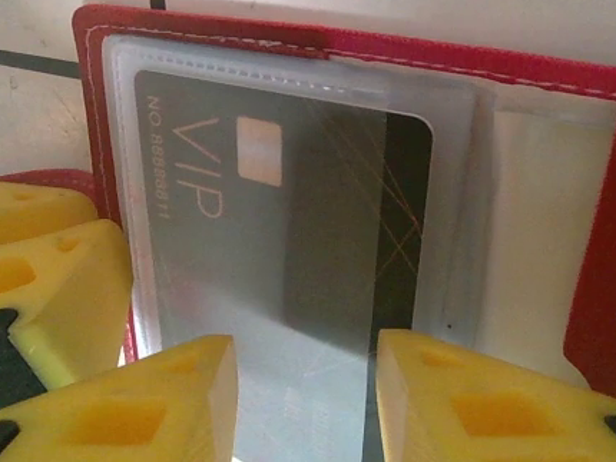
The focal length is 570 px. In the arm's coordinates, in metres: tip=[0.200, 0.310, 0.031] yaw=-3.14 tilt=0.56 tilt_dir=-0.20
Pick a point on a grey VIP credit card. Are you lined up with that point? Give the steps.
Grey VIP credit card: pixel (285, 198)
Going straight down, the gripper lands at: (329, 334)
Error right in the picture ≈ -0.009 m
Error up in the picture ≈ 0.025 m
Picture right, in the arm's axes = (cos(yaw), sin(yaw)) = (cos(-3.14), sin(-3.14)) = (-1.000, -0.002)
Picture up, in the arm's axes = (-sin(yaw), cos(yaw)) = (0.002, -1.000)
Move = error right × picture right + error up × picture up = -0.009 × (-1.000, -0.002) + 0.025 × (0.002, -1.000) = (0.009, -0.025) m
New position = tip + move = (0.200, 0.310) + (0.009, -0.025) = (0.209, 0.285) m
Length of the move = √(0.009² + (-0.025)²) = 0.027 m
Lined up (within 0.02 m)? 0.027 ≥ 0.02, so no
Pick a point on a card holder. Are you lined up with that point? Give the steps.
Card holder: pixel (549, 129)
Going straight down, the gripper lands at: (329, 334)
Error right in the picture ≈ 0.030 m
Error up in the picture ≈ 0.041 m
Picture right, in the arm's axes = (cos(yaw), sin(yaw)) = (cos(-3.14), sin(-3.14)) = (-1.000, -0.002)
Picture up, in the arm's axes = (-sin(yaw), cos(yaw)) = (0.002, -1.000)
Move = error right × picture right + error up × picture up = 0.030 × (-1.000, -0.002) + 0.041 × (0.002, -1.000) = (-0.030, -0.041) m
New position = tip + move = (0.200, 0.310) + (-0.030, -0.041) = (0.170, 0.269) m
Length of the move = √((-0.030)² + (-0.041)²) = 0.051 m
Lined up (within 0.02 m)? 0.051 ≥ 0.02, so no
